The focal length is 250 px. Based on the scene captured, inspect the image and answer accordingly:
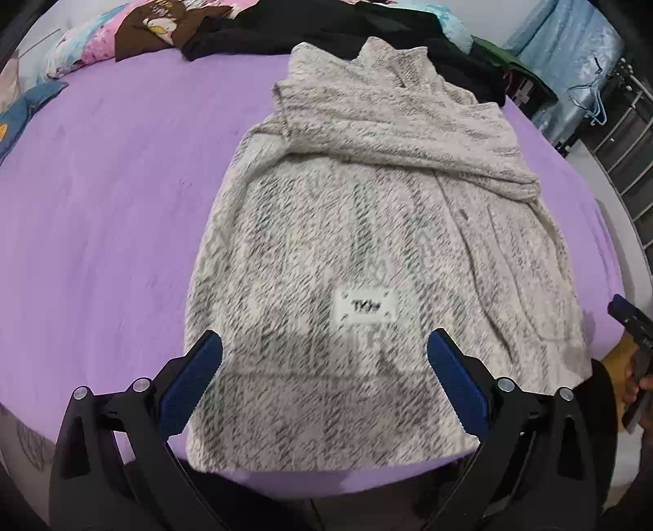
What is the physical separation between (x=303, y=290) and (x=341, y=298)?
0.105ft

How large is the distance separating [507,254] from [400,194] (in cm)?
16.1

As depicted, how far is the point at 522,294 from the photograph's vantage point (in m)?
0.238

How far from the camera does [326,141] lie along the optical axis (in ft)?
0.818

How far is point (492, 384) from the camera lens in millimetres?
67

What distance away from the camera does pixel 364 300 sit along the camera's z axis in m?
0.209

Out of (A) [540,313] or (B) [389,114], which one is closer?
(A) [540,313]

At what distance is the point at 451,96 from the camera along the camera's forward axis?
1.343 feet

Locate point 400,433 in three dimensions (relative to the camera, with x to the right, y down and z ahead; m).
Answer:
(0.060, 0.133, 0.167)

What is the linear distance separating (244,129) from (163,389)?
1.032 feet

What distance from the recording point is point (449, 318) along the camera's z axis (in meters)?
0.208

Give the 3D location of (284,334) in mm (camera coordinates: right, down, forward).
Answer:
(-31, 50, 189)

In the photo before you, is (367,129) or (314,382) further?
(367,129)

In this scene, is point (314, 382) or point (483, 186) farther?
point (483, 186)

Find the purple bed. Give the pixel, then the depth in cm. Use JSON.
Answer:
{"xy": [114, 196], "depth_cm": 21.0}

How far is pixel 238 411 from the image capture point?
0.533ft

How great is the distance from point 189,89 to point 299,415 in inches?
19.75

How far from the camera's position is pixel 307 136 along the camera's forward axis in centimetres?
24.5
